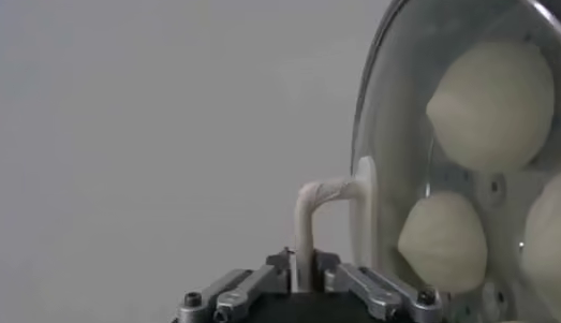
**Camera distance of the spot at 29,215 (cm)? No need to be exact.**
approximately 45 centimeters

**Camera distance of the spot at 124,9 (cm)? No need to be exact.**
approximately 46 centimeters

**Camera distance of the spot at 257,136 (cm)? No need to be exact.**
approximately 48 centimeters

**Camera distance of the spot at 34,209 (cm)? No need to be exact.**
approximately 45 centimeters

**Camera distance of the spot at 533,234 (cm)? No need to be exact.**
approximately 13 centimeters

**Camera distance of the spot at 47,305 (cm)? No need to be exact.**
approximately 46 centimeters

